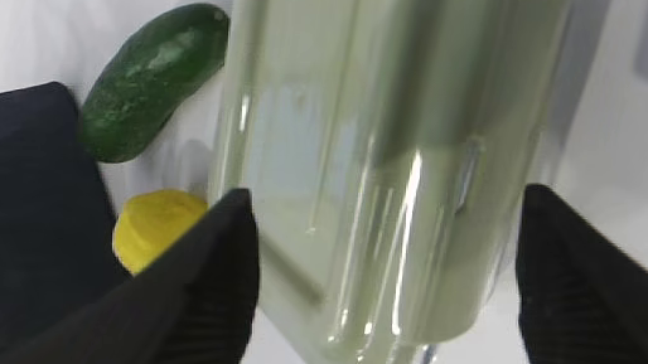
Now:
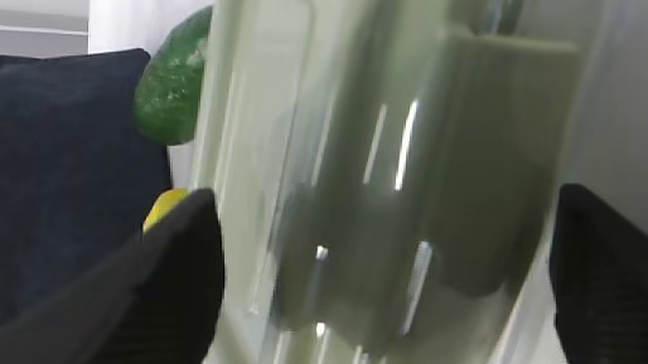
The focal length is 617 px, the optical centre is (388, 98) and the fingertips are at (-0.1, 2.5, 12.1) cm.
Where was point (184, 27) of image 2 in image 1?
[141, 35]
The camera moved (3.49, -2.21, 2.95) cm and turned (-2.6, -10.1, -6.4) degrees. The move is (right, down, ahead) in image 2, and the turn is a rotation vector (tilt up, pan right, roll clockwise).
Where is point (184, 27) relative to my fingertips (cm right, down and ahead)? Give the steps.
Same point in image 1: (141, 35)
Lens distortion: small
Without the rotation = (141, 35) rotated by (2.6, 10.1, 6.4) degrees = (268, -10)
Shift in x = 268 - 184 = 84 px
Pixels from centre = 268 - 388 = -120 px
Depth = (focal length · move right - pixels from centre · move ahead) / shift = (617 · 3.49 - (-120) · 2.95) / 84 = (2153.33 - (-354)) / 84 = 2507.33 / 84 = 29.8 cm
Right of the camera = (x - centre x) · depth / focal length = (184 - 388) · 29.8 / 617 = -9.9 cm
Down from the camera = (y - centre y) · depth / focal length = (27 - 98) · 29.8 / 617 = -3.4 cm
Offset = (right, down, depth) - fingertips = (-9.9, -3.4, 29.8) - (-0.1, 2.5, 12.1) = (-9.8, -5.9, 17.7) cm
Between the fingers? no
